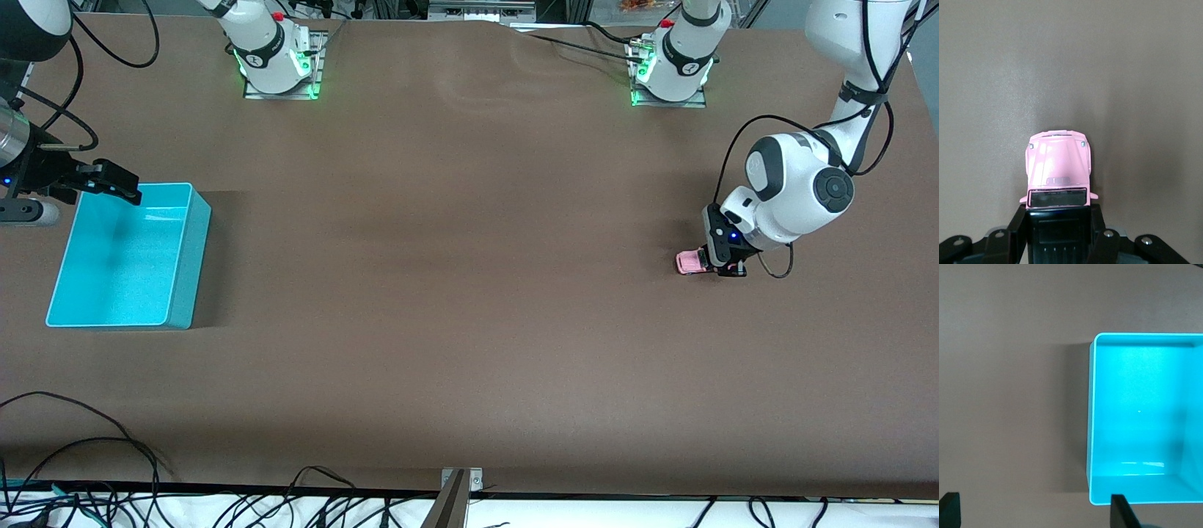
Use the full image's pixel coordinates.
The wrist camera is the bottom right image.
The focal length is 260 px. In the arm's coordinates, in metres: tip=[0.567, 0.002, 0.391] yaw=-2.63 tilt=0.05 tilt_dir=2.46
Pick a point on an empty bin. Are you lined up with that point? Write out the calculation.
Empty bin: pixel (1092, 413)
Where the gripper would land: (1043, 404)
Offset right in the image ≈ 0.087 m
Offset up in the image ≈ -0.003 m
Image right, in the arm's axes = (cos(yaw), sin(yaw)) = (cos(-2.63), sin(-2.63)) = (-0.872, -0.490)
Image up, in the arm's axes = (-sin(yaw), cos(yaw)) = (0.490, -0.872)
Move = offset right × image right + offset up × image up = 0.087 × (-0.872, -0.490) + (-0.003) × (0.490, -0.872) = (-0.077, -0.040) m
Target = tip + move = (0.567, 0.002) + (-0.077, -0.040) = (0.490, -0.038) m
Distance to move = √((-0.077)² + (-0.040)²) = 0.087 m
Lined up (within 0.02 m)? 0.087 ≥ 0.02, so no
